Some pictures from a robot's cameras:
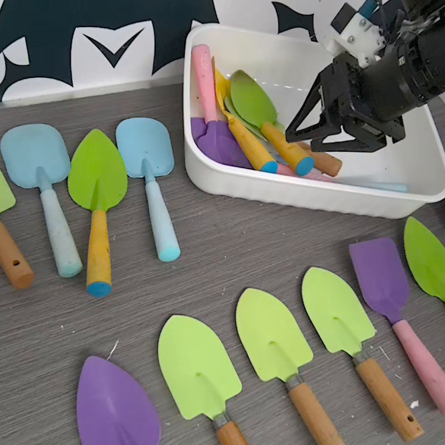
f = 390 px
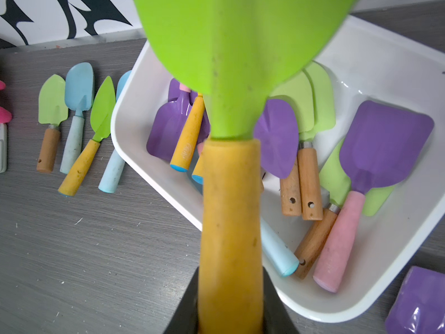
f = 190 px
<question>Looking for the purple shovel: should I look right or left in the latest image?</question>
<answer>right</answer>
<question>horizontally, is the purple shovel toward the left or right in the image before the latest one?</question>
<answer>left</answer>
